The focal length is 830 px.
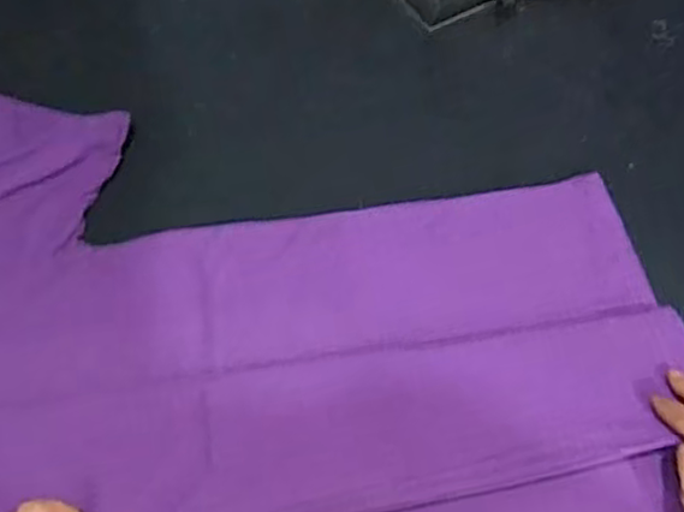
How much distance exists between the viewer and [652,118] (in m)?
0.797

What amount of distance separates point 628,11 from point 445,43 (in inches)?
7.40

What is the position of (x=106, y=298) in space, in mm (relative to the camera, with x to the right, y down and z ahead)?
(-185, 33, 639)

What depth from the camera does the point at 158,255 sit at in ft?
2.168

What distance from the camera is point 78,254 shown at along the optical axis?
0.656 metres

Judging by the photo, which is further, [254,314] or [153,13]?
[153,13]

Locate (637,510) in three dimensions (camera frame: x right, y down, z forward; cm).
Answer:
(21.2, 18.3, 62.7)

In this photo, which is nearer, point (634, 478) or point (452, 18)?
point (634, 478)

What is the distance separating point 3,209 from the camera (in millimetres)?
679

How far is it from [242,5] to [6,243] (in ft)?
1.090

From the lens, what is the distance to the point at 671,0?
83.4 cm

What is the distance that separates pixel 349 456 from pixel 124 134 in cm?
33.2

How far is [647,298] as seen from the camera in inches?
26.62

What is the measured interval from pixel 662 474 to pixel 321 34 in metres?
0.487

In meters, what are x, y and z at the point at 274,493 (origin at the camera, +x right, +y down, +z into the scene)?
(-0.050, 0.171, 0.608)

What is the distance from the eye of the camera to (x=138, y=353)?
62.7 cm

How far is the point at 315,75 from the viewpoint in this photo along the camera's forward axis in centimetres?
79.5

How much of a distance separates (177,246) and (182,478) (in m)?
0.182

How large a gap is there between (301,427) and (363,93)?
334 mm

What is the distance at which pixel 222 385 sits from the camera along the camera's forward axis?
633 millimetres

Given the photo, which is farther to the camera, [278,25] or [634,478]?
[278,25]
